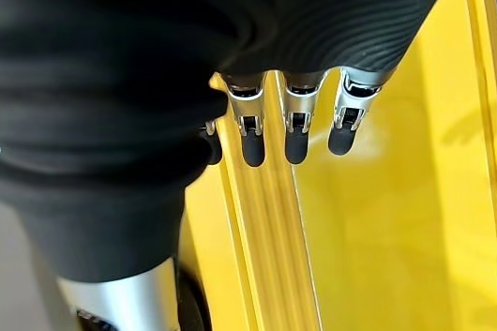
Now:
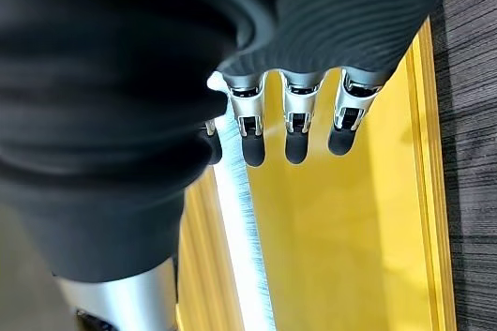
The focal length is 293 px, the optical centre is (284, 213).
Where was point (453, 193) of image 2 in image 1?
out of view
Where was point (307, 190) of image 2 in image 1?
[358, 193]
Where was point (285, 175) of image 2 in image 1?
[335, 181]
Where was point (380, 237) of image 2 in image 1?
[444, 241]
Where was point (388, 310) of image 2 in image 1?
[455, 321]
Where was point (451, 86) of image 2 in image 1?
out of view
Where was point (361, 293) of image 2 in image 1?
[422, 302]
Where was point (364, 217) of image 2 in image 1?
[425, 219]
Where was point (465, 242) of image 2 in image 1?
out of view
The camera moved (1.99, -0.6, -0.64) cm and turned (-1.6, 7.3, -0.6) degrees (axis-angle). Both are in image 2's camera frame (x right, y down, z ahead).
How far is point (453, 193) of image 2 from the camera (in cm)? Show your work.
Same point in image 1: out of view, so can't triangulate
Depth by eye ≈ 43.7 cm
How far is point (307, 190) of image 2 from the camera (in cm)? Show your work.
Same point in image 1: (358, 193)
Lens distortion: small
Corrected for the turn = (358, 193) rotated by (1.6, -7.3, 0.6) degrees = (320, 186)
Disparity in x = 320 - 307 = 13 px
Pixels from centre = 320 - 284 = 36 px
Depth = (focal length · move right - pixels from centre · move ahead) / disparity = (293 · 1.99 - 36 · (-0.64)) / 13 = (583.07 - (-23.04)) / 13 = 606.11 / 13 = 46.6 cm
